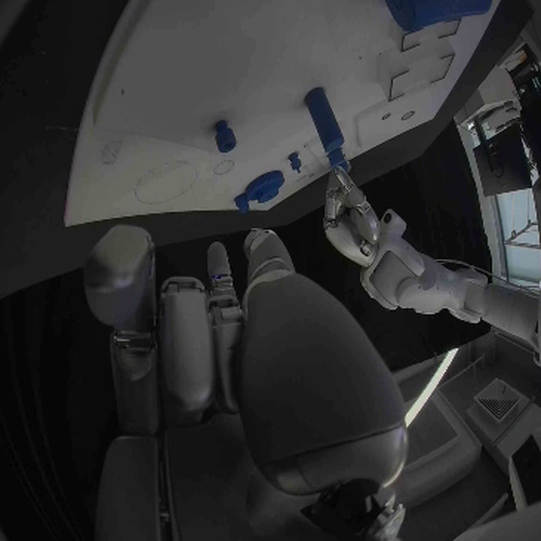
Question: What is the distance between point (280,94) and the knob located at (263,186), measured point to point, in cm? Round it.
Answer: 15 cm

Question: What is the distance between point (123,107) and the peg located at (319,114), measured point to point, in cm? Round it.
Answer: 12 cm

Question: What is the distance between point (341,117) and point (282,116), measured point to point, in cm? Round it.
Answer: 10 cm

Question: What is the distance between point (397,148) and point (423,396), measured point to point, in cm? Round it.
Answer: 202 cm

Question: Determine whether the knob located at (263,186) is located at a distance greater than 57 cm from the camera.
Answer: No

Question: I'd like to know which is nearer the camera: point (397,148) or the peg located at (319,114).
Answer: The peg located at (319,114)

